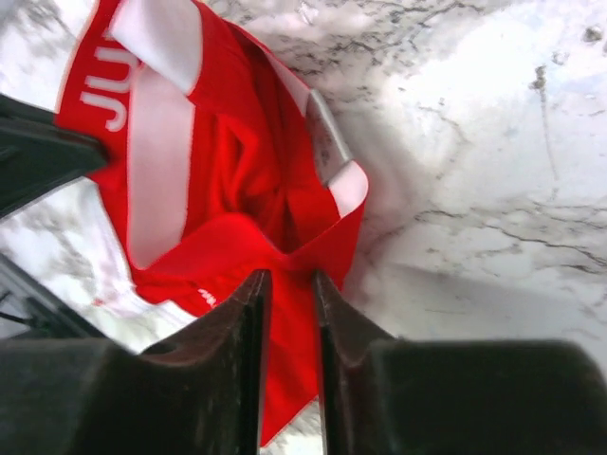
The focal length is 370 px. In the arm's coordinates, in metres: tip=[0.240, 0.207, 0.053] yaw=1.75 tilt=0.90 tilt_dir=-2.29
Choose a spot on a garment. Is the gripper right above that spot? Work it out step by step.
Garment: at (213, 194)
Going straight down, the gripper lands at: (297, 276)
Offset right in the image ≈ -0.052 m
Offset up in the image ≈ 0.030 m
Image right, in the arm's axes = (cos(yaw), sin(yaw)) = (cos(1.75), sin(1.75)) = (-0.178, 0.984)
Image up, in the arm's axes = (-sin(yaw), cos(yaw)) = (-0.984, -0.178)
Move = offset right × image right + offset up × image up = -0.052 × (-0.178, 0.984) + 0.030 × (-0.984, -0.178) = (-0.020, -0.057) m
Goal = tip + move = (0.240, 0.207) + (-0.020, -0.057) = (0.220, 0.150) m
Distance to move = √((-0.020)² + (-0.057)²) = 0.060 m
Lined up (within 0.02 m)? 0.060 ≥ 0.02, so no
